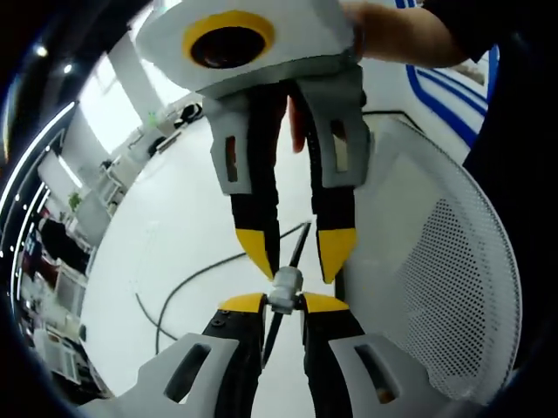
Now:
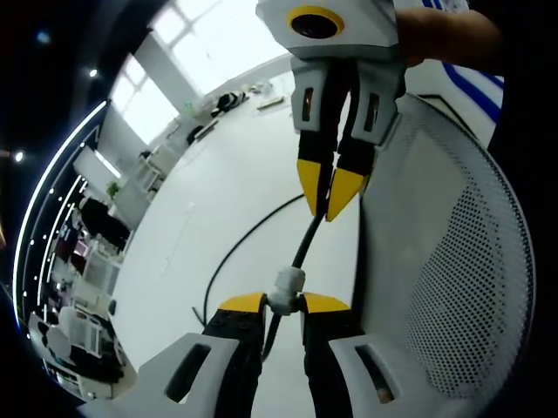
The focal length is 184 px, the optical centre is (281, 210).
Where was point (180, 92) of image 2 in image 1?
[145, 100]
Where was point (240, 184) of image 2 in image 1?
[205, 201]
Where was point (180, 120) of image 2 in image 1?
[142, 130]
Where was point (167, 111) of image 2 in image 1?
[131, 118]
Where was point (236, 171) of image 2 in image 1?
[201, 187]
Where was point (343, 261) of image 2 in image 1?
[320, 281]
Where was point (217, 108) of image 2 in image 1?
[181, 119]
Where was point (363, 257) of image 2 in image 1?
[339, 275]
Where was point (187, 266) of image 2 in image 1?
[155, 290]
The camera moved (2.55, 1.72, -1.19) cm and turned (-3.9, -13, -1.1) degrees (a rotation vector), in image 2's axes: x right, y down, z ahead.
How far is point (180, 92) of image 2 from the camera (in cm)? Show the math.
In image 1: (145, 100)
Lens distortion: too large to triangulate
Estimated depth ≈ 217.4 cm
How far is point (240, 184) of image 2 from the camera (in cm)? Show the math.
In image 1: (205, 201)
Lens distortion: too large to triangulate
Estimated depth ≈ 57.9 cm
